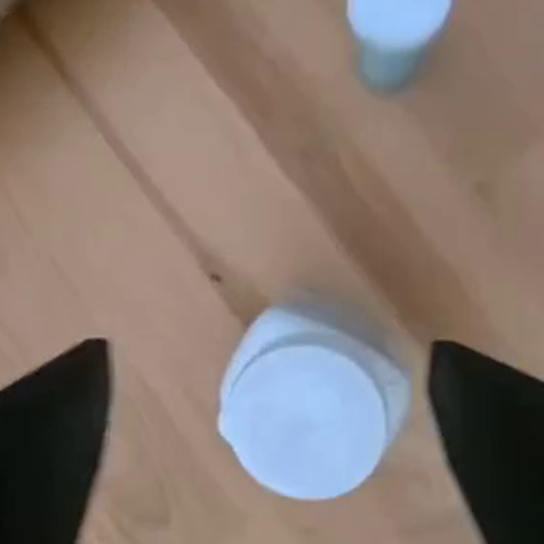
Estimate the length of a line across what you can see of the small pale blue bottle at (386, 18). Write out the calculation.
Physical size ~ 2.6 cm
Edge pixels: (345, 18), (448, 18)
Size in pixels = 448 - 345 = 103 px
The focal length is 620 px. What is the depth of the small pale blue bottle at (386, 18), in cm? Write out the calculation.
Depth = focal length * physical size / size in pixels = 620 * 2.6 / 103 = 15.7 cm
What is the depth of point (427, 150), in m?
0.22
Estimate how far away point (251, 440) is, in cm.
15.3
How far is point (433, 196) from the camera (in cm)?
21.9
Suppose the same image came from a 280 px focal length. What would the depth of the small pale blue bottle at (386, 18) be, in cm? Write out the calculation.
Depth = focal length * physical size / size in pixels = 280 * 2.6 / 103 = 7.1 cm
